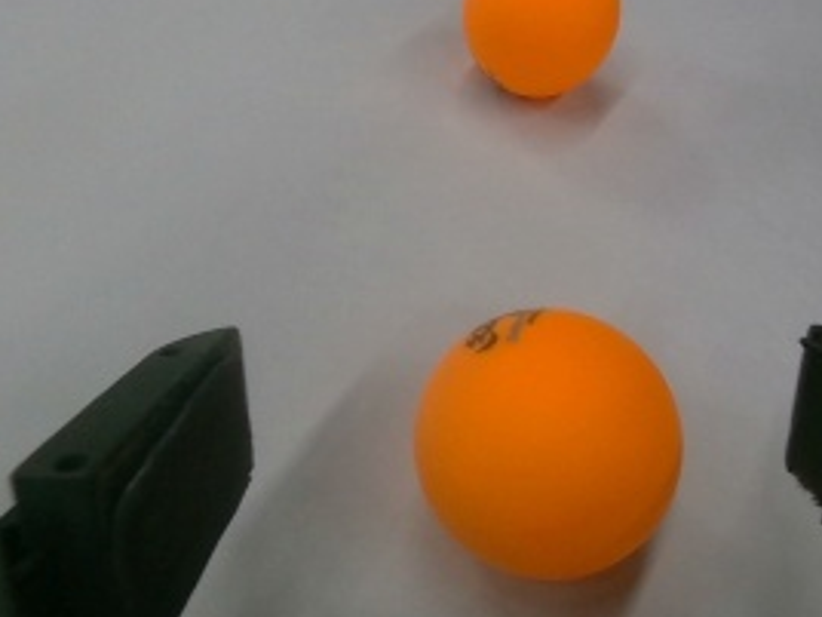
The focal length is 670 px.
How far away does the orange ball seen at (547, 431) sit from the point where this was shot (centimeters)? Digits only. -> 9
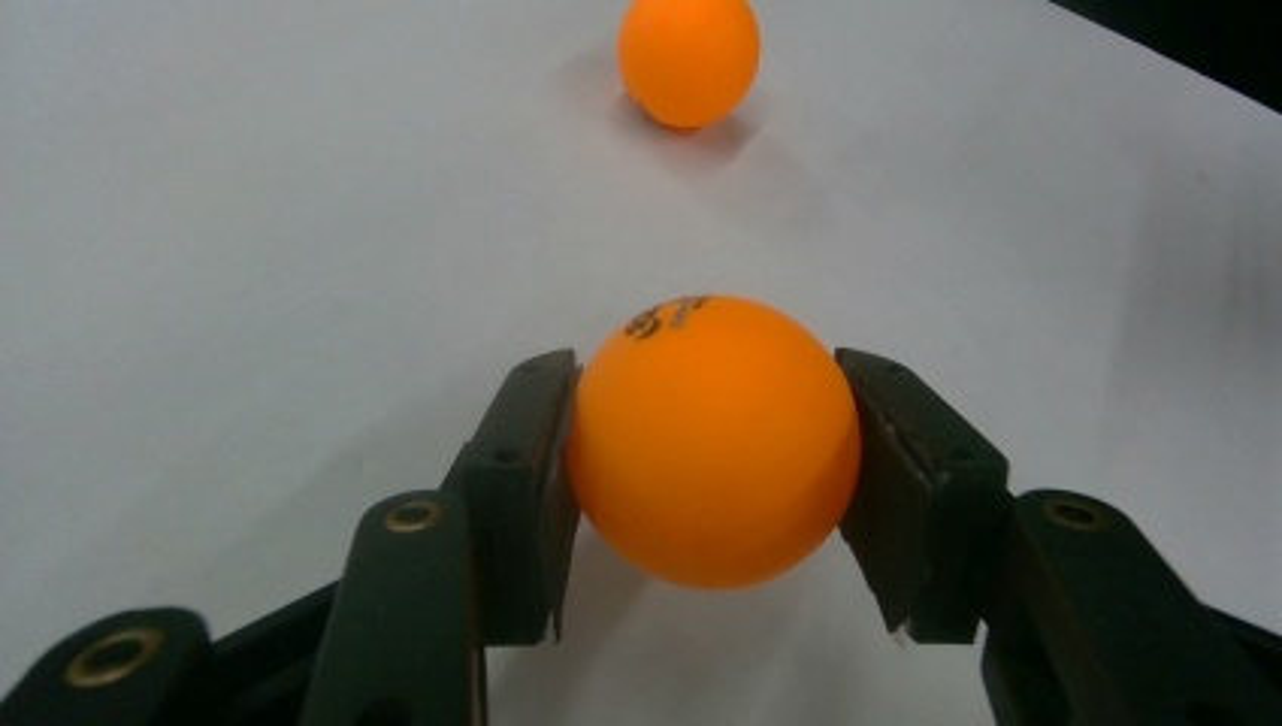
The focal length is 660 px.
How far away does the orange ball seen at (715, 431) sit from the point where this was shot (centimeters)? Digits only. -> 7
